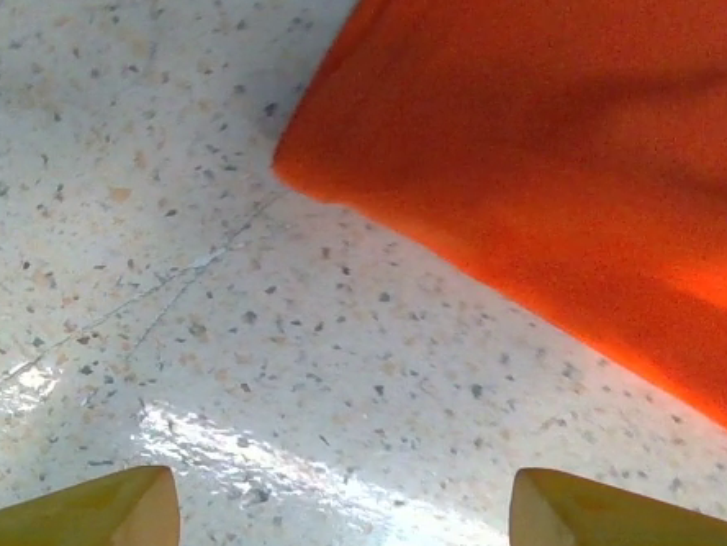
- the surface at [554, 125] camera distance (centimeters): 16.7
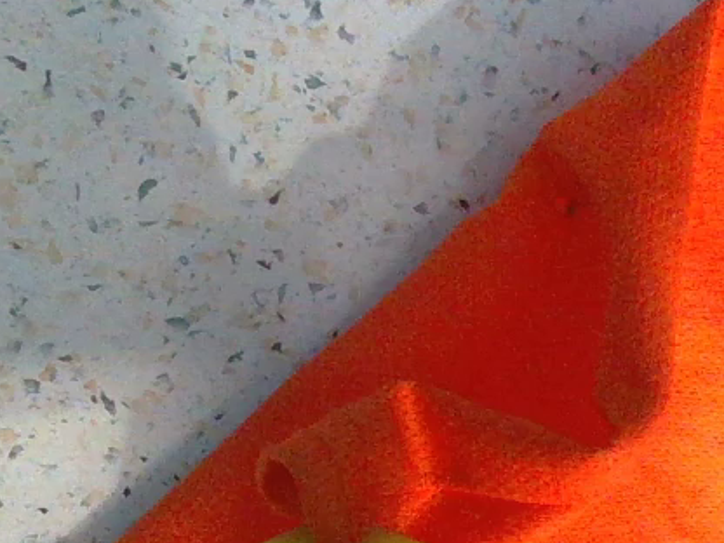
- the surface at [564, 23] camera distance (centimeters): 13.8
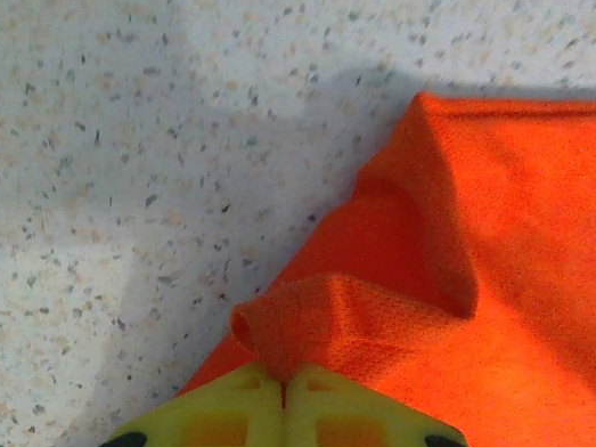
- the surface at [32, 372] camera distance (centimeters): 13.4
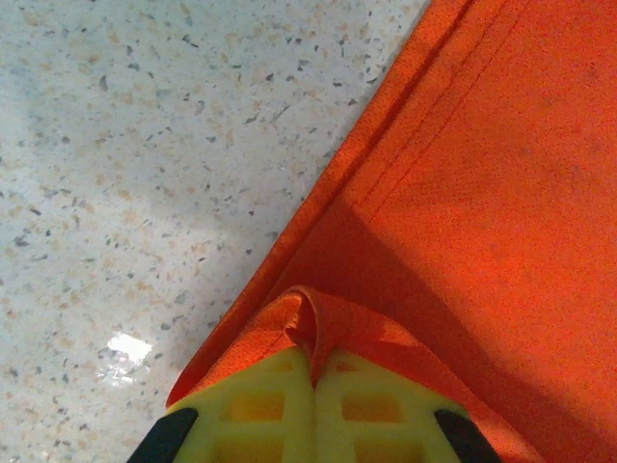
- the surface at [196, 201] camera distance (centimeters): 12.1
